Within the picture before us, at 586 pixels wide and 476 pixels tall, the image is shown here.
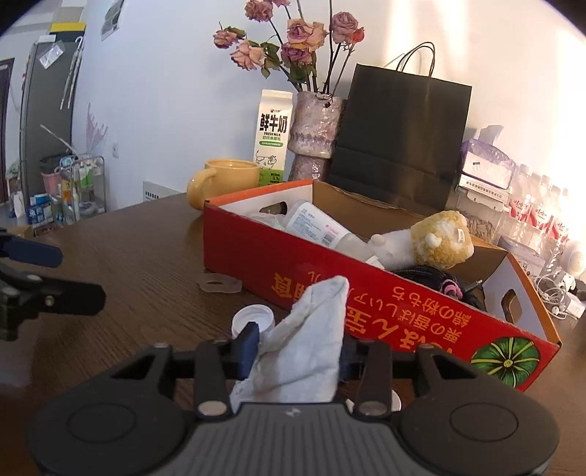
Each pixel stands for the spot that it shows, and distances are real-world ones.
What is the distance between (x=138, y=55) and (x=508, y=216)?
1.687 meters

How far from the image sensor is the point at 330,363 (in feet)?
0.324

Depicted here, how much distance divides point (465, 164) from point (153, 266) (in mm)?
507

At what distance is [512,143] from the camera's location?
1.366 feet

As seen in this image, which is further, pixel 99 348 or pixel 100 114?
pixel 100 114

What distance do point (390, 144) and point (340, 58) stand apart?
11.59 inches

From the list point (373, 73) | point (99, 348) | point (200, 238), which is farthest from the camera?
point (373, 73)

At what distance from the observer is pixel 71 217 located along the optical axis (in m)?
1.332

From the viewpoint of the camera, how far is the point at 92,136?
1.391m

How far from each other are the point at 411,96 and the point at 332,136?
0.642 feet

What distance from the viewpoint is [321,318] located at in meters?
0.112

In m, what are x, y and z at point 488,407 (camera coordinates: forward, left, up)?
(0.046, -0.047, -0.035)

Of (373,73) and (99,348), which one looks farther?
(373,73)

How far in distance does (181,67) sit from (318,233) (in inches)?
42.06

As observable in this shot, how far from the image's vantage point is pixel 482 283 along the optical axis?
1.088 feet

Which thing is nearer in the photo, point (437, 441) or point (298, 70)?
point (437, 441)

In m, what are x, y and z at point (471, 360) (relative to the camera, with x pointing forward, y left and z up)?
(0.159, -0.130, -0.070)

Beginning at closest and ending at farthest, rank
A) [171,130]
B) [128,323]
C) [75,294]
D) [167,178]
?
[75,294]
[128,323]
[171,130]
[167,178]

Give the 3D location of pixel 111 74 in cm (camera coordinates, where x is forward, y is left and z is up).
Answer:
(110.2, 115.3, 120.0)

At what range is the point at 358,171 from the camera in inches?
21.11

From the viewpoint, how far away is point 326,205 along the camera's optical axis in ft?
1.385

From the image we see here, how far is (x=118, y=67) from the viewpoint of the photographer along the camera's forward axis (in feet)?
3.427

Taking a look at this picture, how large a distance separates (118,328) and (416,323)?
22.3 centimetres
